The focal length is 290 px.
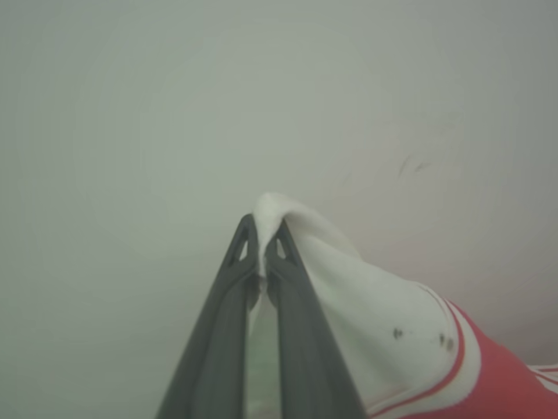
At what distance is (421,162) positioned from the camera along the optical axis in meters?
0.198

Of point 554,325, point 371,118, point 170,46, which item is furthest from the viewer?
point 554,325

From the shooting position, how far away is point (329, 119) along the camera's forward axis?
0.608 feet

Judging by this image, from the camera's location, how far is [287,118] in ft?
0.603

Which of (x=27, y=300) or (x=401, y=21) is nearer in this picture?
(x=401, y=21)

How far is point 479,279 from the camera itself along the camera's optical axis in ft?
0.763

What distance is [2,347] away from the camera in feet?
0.754

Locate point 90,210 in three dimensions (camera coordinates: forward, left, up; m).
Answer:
(0.195, 0.132, -0.001)

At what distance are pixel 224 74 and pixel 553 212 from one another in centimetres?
26.7

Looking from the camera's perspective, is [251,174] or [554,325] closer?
[251,174]

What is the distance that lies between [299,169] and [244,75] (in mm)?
69

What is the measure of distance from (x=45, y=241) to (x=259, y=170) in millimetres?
164

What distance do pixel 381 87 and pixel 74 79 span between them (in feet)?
0.630

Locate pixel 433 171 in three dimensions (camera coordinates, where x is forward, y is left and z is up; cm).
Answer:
(20.1, -11.0, 2.7)

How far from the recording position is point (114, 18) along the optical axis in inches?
6.28

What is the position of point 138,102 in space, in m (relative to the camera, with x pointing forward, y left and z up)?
(0.175, 0.089, 0.067)

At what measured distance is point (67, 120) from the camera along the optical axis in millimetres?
175

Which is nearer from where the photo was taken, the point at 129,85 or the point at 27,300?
the point at 129,85

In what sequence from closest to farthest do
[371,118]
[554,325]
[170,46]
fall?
[170,46]
[371,118]
[554,325]

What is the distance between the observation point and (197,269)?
0.215 meters

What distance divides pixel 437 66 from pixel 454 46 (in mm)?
16

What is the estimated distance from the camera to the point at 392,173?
0.200m

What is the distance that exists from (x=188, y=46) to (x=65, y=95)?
84 millimetres
